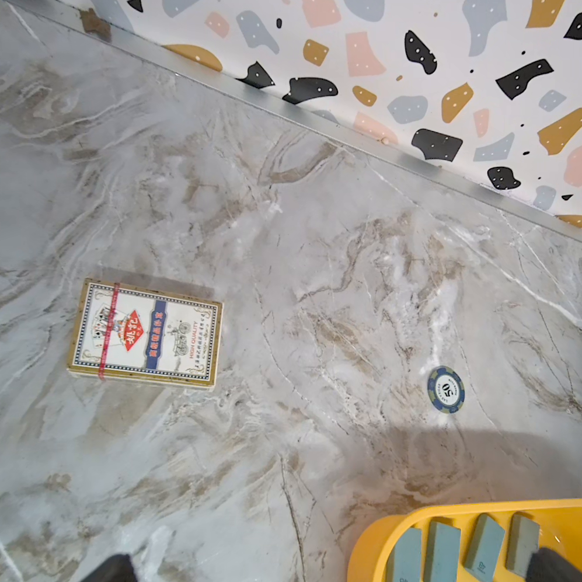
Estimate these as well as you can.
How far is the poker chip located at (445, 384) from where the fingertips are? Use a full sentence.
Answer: From the end effector fingertips to the poker chip located at (445, 384) it is 0.286 m.
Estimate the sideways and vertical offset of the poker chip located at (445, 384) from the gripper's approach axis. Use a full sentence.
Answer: The in-plane displacement from the gripper axis to the poker chip located at (445, 384) amounts to 0.104 m right and 0.103 m down.
